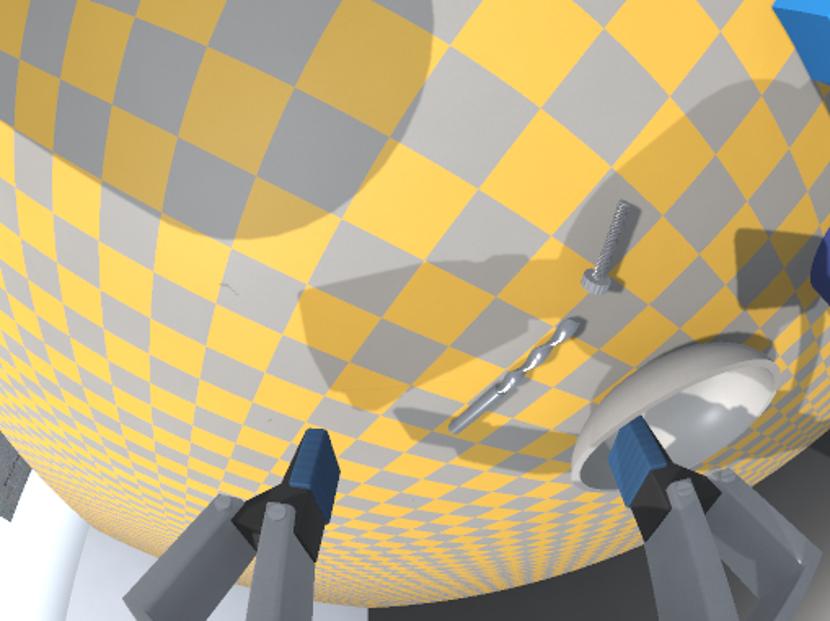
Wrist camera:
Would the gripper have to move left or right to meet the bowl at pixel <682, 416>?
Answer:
It's right for the bowl.
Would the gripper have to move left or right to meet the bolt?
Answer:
It's right for the bolt.
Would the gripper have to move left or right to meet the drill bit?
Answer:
It's right for the drill bit.
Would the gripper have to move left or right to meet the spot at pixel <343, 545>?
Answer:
It's left for the spot at pixel <343, 545>.
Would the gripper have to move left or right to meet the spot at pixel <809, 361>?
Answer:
It's right for the spot at pixel <809, 361>.
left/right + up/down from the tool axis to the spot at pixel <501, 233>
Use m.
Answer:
The move is 0.00 m to the right and 0.06 m up.
